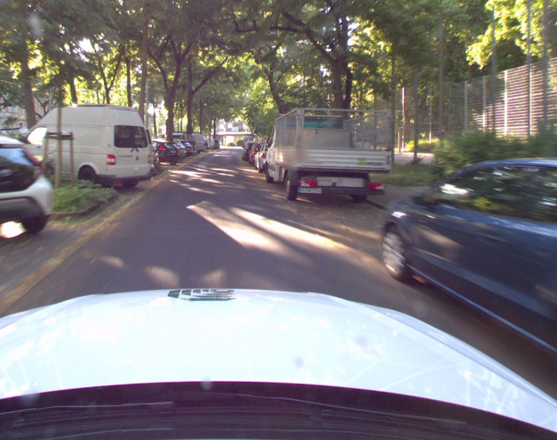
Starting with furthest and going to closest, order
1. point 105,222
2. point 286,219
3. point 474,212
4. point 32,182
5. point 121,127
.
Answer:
point 121,127 → point 286,219 → point 105,222 → point 32,182 → point 474,212

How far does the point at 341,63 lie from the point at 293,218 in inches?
515

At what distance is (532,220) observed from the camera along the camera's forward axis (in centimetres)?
315

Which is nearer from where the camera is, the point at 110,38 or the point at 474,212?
the point at 474,212

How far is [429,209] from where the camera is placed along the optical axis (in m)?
4.30

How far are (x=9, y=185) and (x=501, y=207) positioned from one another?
221 inches

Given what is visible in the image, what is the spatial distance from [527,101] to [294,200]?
9.18 m

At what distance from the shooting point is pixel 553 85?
16.0 m

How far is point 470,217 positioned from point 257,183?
11.2 m

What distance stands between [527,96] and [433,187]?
12528 millimetres

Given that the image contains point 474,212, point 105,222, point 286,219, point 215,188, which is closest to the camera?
point 474,212

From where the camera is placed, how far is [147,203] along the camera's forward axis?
31.2ft

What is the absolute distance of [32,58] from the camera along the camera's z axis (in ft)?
27.3

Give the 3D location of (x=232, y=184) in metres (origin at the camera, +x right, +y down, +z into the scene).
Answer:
(-1.63, -1.17, 14.00)

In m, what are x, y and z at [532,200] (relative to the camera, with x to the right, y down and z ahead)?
(1.73, -0.17, 3.32)

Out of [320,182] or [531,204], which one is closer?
[531,204]

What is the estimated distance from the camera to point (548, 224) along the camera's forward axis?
305 cm

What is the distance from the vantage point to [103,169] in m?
10.4

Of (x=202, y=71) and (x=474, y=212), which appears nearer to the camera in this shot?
(x=474, y=212)

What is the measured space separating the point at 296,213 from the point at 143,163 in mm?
5302

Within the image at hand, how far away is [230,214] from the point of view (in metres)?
8.36

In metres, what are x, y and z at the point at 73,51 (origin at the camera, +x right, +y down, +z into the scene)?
(-4.93, -3.92, 8.54)

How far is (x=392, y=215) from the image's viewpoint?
497cm
